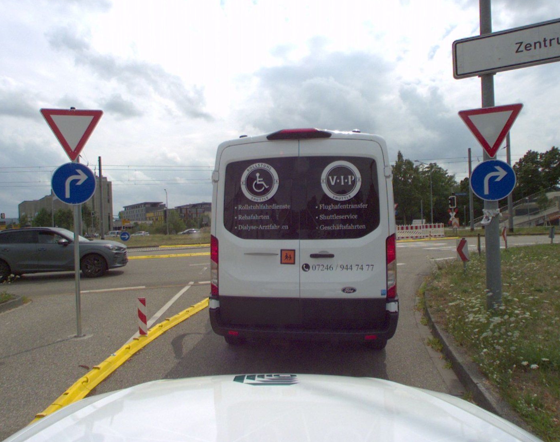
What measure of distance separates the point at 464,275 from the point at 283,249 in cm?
643

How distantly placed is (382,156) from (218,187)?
5.70 ft

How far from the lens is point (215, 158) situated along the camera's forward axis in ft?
13.5

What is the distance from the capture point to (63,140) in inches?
210

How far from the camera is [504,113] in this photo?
580cm

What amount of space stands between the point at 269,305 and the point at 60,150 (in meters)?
4.04

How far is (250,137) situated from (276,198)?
72 centimetres

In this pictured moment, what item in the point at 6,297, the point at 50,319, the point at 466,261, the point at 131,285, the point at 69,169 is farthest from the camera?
the point at 131,285

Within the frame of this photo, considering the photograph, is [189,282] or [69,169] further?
[189,282]

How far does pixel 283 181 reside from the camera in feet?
13.6

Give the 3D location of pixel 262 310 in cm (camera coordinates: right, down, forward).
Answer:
(-19, 89, 386)

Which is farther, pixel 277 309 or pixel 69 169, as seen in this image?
pixel 69 169

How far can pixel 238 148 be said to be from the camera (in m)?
4.18

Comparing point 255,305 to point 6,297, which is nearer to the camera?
point 255,305

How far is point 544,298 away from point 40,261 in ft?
40.3

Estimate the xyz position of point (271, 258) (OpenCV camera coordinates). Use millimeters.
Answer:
(-99, 385, 3990)

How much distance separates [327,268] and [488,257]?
1081 centimetres

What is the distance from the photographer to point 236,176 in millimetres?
4145

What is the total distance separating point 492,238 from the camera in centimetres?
2734

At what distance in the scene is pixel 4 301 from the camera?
23.5 feet

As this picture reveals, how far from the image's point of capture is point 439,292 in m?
7.23

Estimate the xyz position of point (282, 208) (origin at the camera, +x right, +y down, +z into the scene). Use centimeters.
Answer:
(2, -13, 397)

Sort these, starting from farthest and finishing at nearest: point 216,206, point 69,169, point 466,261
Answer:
point 466,261, point 69,169, point 216,206
